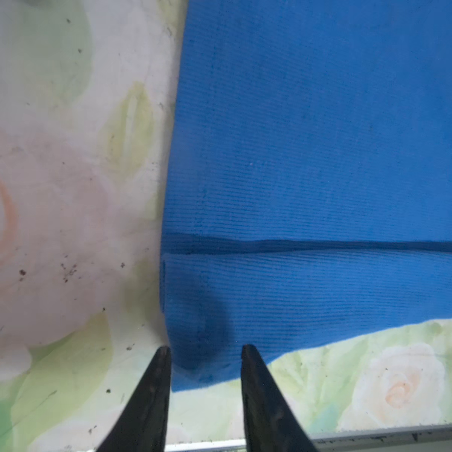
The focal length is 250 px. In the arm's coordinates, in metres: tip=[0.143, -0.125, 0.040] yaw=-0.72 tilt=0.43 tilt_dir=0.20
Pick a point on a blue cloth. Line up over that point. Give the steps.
Blue cloth: at (373, 181)
Where the gripper would land: (193, 334)
Error right in the picture ≈ 0.097 m
Error up in the picture ≈ 0.064 m
Picture right, in the arm's axes = (cos(yaw), sin(yaw)) = (cos(-0.72), sin(-0.72)) = (0.752, -0.659)
Picture up, in the arm's axes = (-sin(yaw), cos(yaw)) = (0.659, 0.752)
Move = error right × picture right + error up × picture up = 0.097 × (0.752, -0.659) + 0.064 × (0.659, 0.752) = (0.115, -0.016) m
New position = tip + move = (0.143, -0.125) + (0.115, -0.016) = (0.258, -0.141) m
Length of the move = √(0.115² + (-0.016)²) = 0.116 m
Lined up before moving (within 0.02 m)? 0.116 ≥ 0.02, so no
